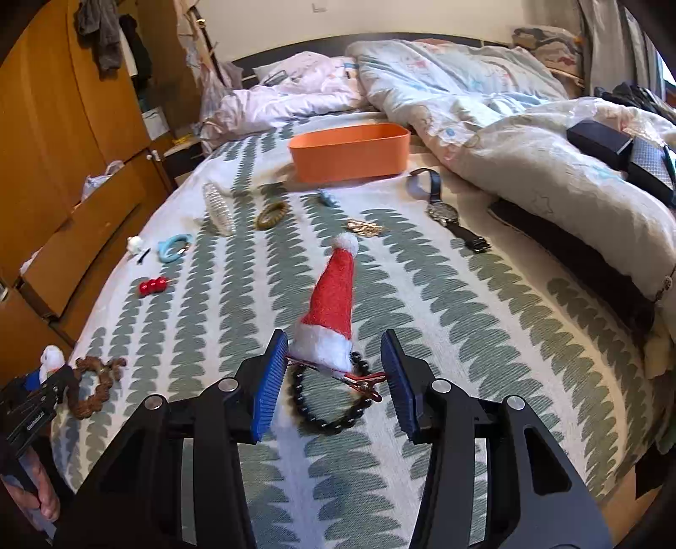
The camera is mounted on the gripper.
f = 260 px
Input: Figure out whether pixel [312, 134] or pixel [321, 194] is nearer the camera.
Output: Pixel [321, 194].
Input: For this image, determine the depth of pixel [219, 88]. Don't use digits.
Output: One hundred eleven centimetres.
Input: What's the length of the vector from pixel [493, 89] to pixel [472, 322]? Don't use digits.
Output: One hundred twenty-eight centimetres.
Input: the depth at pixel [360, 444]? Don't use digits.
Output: Fifteen centimetres.
